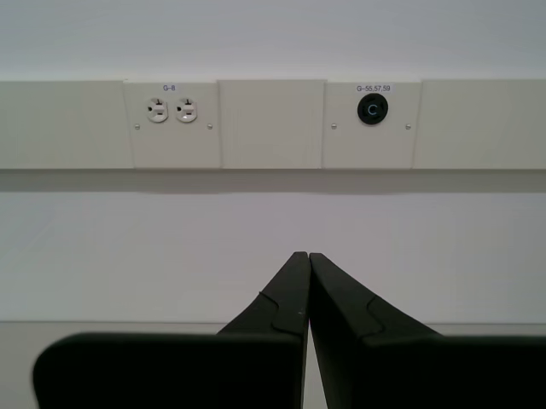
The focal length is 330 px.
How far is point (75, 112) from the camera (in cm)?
41.7
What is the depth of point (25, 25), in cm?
42.3
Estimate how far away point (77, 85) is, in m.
0.405
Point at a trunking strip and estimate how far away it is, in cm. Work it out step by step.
Pixel: (273, 123)
Opposite edges: (273, 80), (273, 168)
Apparent size = 168 - 80 = 88 px
True size: about 11.1 cm
Depth = focal length * true size / apparent size = 330 * 11.1 / 88 = 41.6 cm
